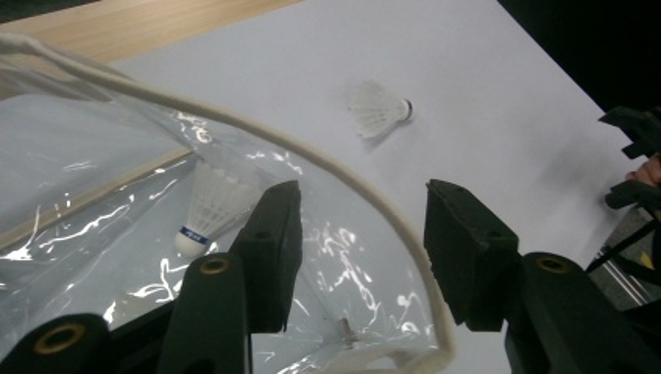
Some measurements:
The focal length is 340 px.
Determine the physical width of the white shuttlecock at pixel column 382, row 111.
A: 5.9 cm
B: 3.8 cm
A: 5.9 cm
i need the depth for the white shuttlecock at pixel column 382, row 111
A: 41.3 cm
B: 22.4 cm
A: 41.3 cm
